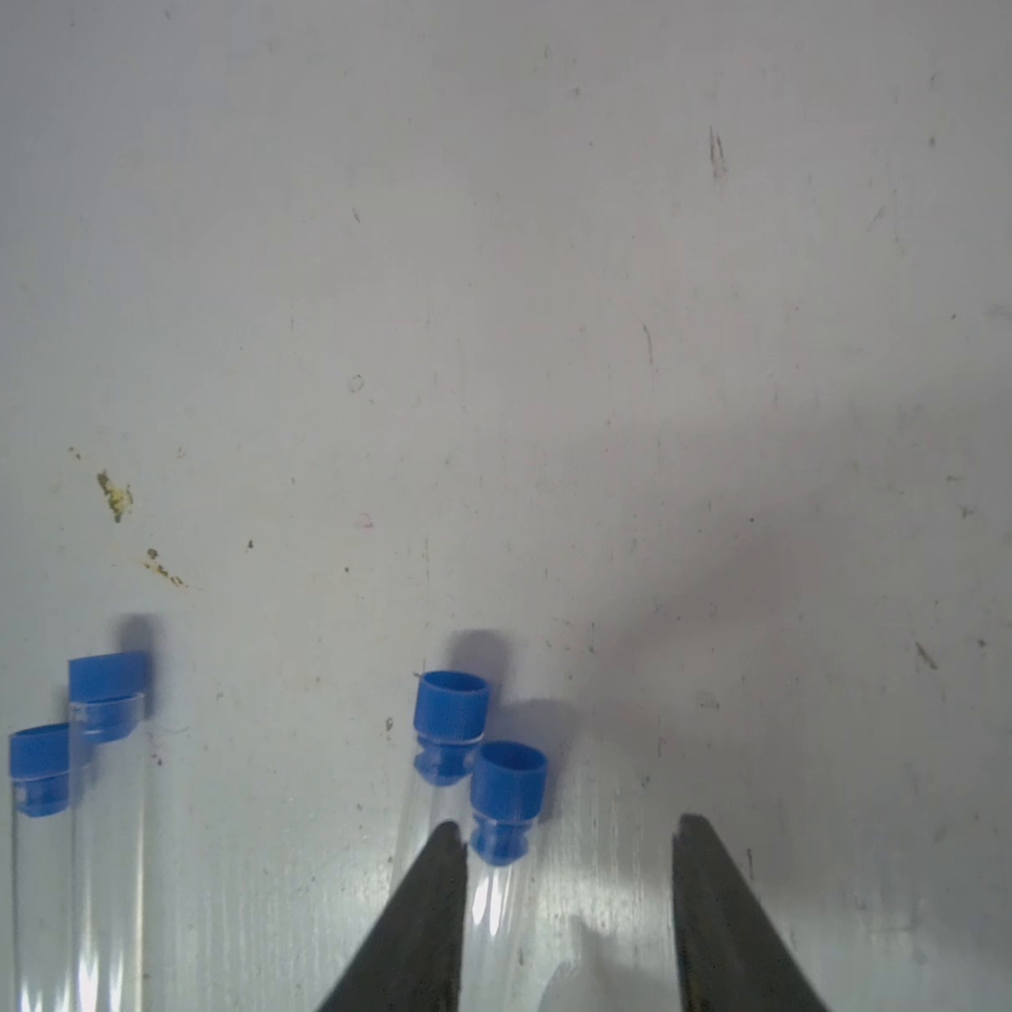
Jaw opening for the blue cap at column 454, row 697?
About 0.6 in, judging by the image.
Give me the depth of the blue cap at column 454, row 697.
It's roughly 4.6 in from the lens.
